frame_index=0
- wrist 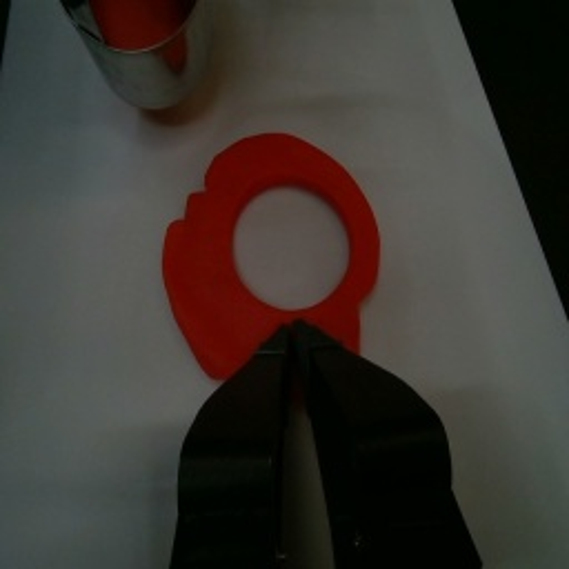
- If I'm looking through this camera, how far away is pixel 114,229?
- The estimated depth of pixel 114,229 from the camera is 15.4 cm.
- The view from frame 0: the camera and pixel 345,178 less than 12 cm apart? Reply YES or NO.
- NO
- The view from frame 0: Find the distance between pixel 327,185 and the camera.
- Looking through the camera, pixel 327,185 is about 16.1 cm away.
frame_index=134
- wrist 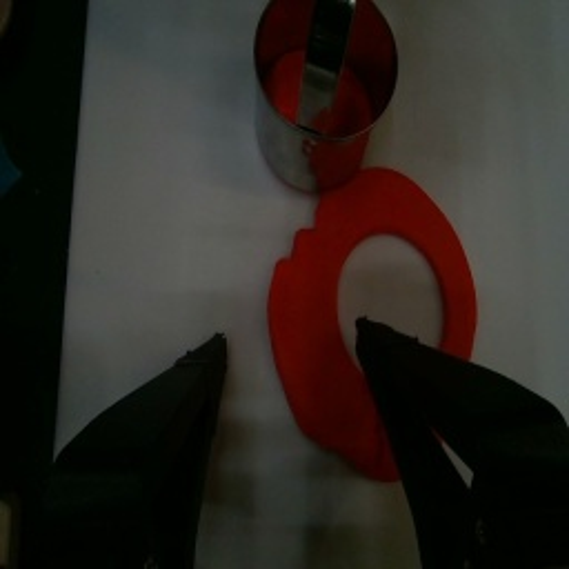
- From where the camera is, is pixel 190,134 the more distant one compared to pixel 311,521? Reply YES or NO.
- YES
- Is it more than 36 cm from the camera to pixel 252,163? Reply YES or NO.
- NO
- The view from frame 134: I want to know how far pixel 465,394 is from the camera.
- The distance between the lens and pixel 465,394 is 8.3 cm.
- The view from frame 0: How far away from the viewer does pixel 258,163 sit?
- Looking through the camera, pixel 258,163 is about 16.2 cm away.
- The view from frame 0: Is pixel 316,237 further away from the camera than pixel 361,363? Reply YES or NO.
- YES
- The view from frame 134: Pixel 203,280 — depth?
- The camera is separated from pixel 203,280 by 15.1 cm.
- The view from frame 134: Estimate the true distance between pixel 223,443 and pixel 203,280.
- In the real scene, pixel 223,443 and pixel 203,280 are separated by 5.2 cm, point to point.
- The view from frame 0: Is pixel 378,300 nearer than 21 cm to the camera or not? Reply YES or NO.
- YES
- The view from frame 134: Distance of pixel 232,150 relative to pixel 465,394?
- Measured point to point, pixel 465,394 and pixel 232,150 are 12.4 cm apart.
